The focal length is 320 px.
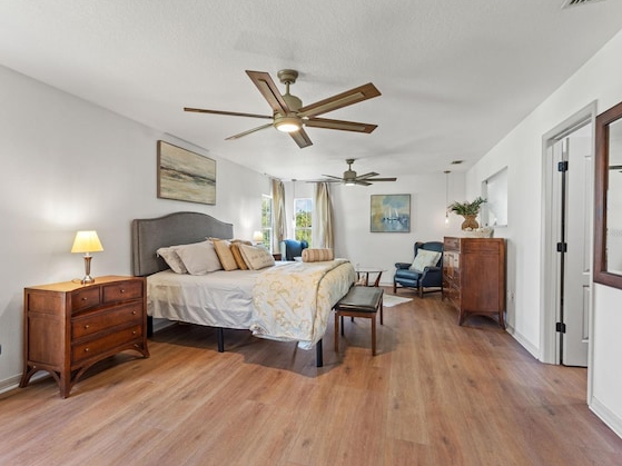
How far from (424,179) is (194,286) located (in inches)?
224

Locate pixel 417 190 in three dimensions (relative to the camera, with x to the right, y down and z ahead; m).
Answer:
(2.35, -0.94, 7.31)

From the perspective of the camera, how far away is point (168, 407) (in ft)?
7.27

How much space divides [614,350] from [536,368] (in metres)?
0.97

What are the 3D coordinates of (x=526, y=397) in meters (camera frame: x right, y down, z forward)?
(1.59, 1.22, 2.48)

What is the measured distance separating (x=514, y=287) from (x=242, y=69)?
3.81m

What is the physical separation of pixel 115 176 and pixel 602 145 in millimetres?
4161

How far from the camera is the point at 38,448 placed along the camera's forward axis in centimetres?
176

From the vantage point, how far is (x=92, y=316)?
2482 mm

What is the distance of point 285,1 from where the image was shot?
1.73 m

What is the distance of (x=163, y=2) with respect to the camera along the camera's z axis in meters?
1.71

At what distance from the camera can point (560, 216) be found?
3121 millimetres

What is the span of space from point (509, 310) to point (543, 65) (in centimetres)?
285

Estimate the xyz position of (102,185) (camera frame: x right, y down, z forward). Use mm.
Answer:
(-2129, -488, 3180)

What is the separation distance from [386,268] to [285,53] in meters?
5.93

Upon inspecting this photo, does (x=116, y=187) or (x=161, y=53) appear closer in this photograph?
(x=161, y=53)

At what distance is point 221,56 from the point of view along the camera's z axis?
88.2 inches

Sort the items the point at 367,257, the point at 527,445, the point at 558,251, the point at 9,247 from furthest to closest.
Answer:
1. the point at 367,257
2. the point at 558,251
3. the point at 9,247
4. the point at 527,445

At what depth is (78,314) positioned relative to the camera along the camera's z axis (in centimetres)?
239

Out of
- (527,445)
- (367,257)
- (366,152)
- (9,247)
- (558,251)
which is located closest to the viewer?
(527,445)

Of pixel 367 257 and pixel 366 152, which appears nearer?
pixel 366 152

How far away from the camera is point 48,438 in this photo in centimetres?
184

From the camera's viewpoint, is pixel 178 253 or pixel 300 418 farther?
pixel 178 253
